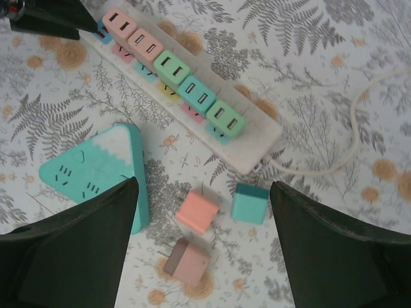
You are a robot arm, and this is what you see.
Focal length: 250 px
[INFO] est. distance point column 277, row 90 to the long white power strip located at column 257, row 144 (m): 0.09
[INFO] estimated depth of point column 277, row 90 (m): 0.35
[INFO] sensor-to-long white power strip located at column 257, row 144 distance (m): 0.31
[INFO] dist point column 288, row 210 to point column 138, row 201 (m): 0.22
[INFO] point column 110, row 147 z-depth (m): 0.30
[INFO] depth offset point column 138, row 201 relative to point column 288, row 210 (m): 0.19
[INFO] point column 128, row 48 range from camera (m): 0.31
